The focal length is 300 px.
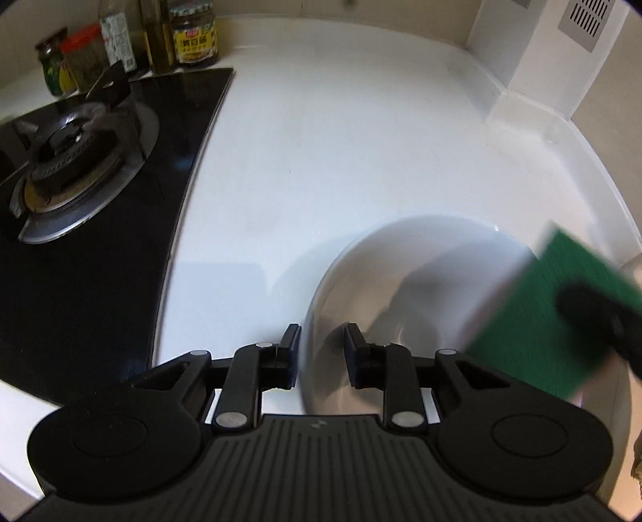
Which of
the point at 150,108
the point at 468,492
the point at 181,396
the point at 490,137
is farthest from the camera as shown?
the point at 490,137

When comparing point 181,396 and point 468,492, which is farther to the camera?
point 181,396

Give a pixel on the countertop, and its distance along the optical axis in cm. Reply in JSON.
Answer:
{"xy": [341, 141], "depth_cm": 27.8}

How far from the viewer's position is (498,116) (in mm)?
337

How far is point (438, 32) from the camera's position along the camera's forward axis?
352 millimetres

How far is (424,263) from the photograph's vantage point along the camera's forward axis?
0.568 ft

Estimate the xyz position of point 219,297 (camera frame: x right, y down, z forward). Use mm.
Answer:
(-68, 23, 191)

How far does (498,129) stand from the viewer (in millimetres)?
341

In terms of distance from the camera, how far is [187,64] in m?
0.320

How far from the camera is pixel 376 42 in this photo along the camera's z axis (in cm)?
37.5

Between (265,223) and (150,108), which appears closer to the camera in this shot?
(265,223)

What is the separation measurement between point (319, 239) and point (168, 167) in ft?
0.498

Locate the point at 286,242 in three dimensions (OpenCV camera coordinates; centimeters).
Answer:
(-2.6, -1.5, 21.7)

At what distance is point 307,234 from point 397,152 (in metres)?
0.138

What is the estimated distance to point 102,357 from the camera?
0.505 feet

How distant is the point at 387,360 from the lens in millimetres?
90

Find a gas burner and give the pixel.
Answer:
[72,161]

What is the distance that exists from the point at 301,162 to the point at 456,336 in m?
0.192

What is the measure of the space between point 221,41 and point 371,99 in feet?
0.872
